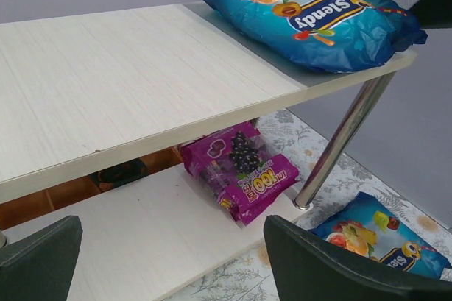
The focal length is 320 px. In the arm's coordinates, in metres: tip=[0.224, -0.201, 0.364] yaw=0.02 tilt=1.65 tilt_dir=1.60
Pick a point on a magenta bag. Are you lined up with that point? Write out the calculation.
Magenta bag: pixel (243, 173)
Where the gripper would land if lowered straight down: (172, 227)
Gap right in the image ≈ 0.132 m
Gap up in the image ≈ 0.273 m
Image right, in the arm's axes = (cos(yaw), sin(yaw)) = (cos(0.02), sin(0.02)) = (1.000, 0.020)
Image up, in the arm's axes = (-sin(yaw), cos(yaw)) = (-0.020, 1.000)
Move = gap right × image right + gap up × image up = 0.132 × (1.000, 0.020) + 0.273 × (-0.020, 1.000) = (0.127, 0.276) m
New position = tip + move = (0.224, -0.201) + (0.127, 0.276) = (0.351, 0.075) m
Distance to move = √(0.127² + 0.276²) = 0.304 m
Lined up (within 0.02 m)? 0.304 ≥ 0.02, so no
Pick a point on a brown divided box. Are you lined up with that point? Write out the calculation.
Brown divided box: pixel (18, 211)
Where the gripper would land if lowered straight down: (172, 227)
Gap right in the image ≈ -0.225 m
Gap up in the image ≈ 0.230 m
Image right, in the arm's axes = (cos(yaw), sin(yaw)) = (cos(0.02), sin(0.02)) = (1.000, 0.020)
Image up, in the arm's axes = (-sin(yaw), cos(yaw)) = (-0.020, 1.000)
Move = gap right × image right + gap up × image up = -0.225 × (1.000, 0.020) + 0.230 × (-0.020, 1.000) = (-0.230, 0.226) m
New position = tip + move = (0.224, -0.201) + (-0.230, 0.226) = (-0.006, 0.025) m
Distance to move = √((-0.230)² + 0.226²) = 0.322 m
Lined up (within 0.02 m)? 0.322 ≥ 0.02, so no
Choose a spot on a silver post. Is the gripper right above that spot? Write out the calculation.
Silver post: pixel (369, 94)
Where the gripper would land if lowered straight down: (172, 227)
Gap right in the image ≈ 0.242 m
Gap up in the image ≈ 0.252 m
Image right, in the arm's axes = (cos(yaw), sin(yaw)) = (cos(0.02), sin(0.02)) = (1.000, 0.020)
Image up, in the arm's axes = (-sin(yaw), cos(yaw)) = (-0.020, 1.000)
Move = gap right × image right + gap up × image up = 0.242 × (1.000, 0.020) + 0.252 × (-0.020, 1.000) = (0.237, 0.257) m
New position = tip + move = (0.224, -0.201) + (0.237, 0.257) = (0.461, 0.056) m
Distance to move = √(0.237² + 0.257²) = 0.350 m
Lined up (within 0.02 m)? 0.350 ≥ 0.02, so no
